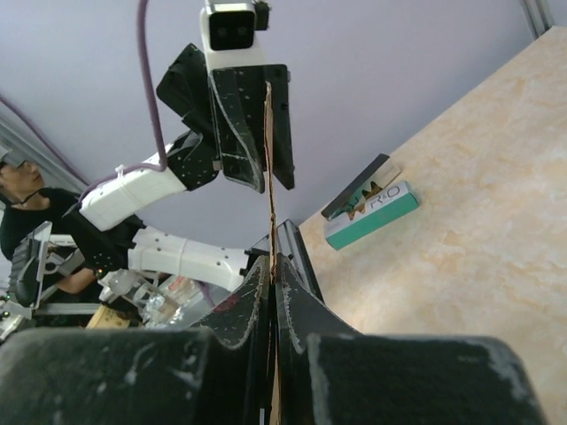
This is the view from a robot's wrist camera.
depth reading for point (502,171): 22 inches
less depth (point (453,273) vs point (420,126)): point (453,273)
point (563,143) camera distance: 21 inches
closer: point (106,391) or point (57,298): point (106,391)
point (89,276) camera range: 58 inches
